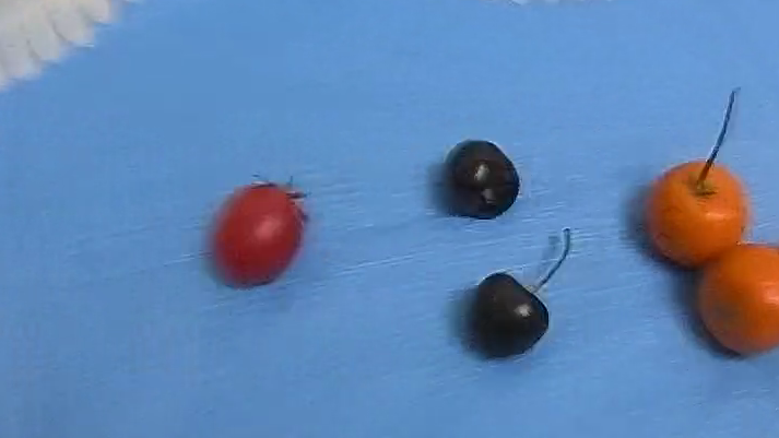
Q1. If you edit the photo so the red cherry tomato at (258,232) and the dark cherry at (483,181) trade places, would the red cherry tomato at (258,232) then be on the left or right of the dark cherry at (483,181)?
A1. Right

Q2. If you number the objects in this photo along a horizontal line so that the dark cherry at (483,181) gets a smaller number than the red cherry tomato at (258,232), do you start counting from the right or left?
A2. Right

